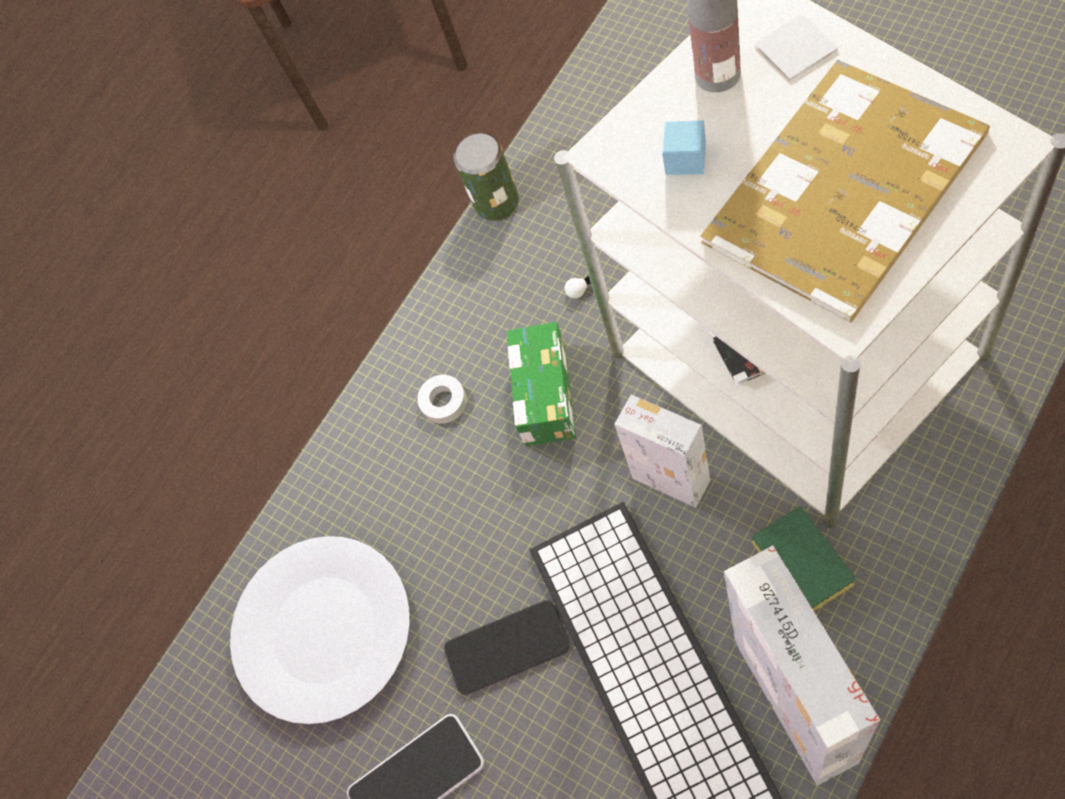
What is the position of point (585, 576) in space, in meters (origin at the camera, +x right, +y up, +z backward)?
(0.063, -0.212, -1.368)

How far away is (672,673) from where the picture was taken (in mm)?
1299

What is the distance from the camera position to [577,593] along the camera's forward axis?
1.36 metres

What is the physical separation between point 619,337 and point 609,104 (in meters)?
0.41

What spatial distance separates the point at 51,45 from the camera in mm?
3182

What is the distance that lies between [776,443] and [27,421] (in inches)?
76.99

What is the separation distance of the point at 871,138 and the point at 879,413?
1.079 feet

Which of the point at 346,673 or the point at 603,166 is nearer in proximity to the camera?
the point at 603,166

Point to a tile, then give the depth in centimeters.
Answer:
(796,46), 110.7 centimeters

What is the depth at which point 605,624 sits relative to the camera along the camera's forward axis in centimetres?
133.7

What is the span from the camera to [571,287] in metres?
1.52

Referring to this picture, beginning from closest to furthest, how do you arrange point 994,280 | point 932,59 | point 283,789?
point 283,789 → point 994,280 → point 932,59

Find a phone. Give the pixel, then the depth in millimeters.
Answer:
[423, 766], 1319 millimeters

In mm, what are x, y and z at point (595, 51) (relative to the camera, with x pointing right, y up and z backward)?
(94, 520, -1711)

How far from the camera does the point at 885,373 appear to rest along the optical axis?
3.632 feet

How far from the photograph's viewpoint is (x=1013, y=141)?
3.356 feet

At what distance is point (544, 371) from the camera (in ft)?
4.70

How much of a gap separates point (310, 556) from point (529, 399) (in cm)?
34.3

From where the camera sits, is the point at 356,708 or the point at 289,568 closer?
the point at 356,708
